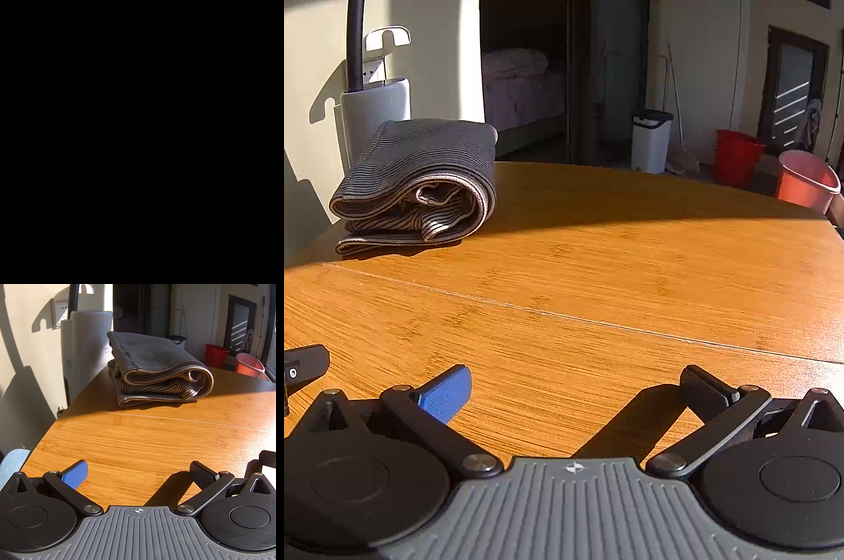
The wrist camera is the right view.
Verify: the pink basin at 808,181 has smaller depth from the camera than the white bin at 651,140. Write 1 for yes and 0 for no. 1
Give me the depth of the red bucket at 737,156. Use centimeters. ~160.1 cm
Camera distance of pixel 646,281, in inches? ~8.1 in
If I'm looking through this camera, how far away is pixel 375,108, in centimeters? ~33.0 cm
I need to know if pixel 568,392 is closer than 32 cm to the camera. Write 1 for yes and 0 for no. 1
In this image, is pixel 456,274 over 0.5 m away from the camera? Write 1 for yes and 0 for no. 0
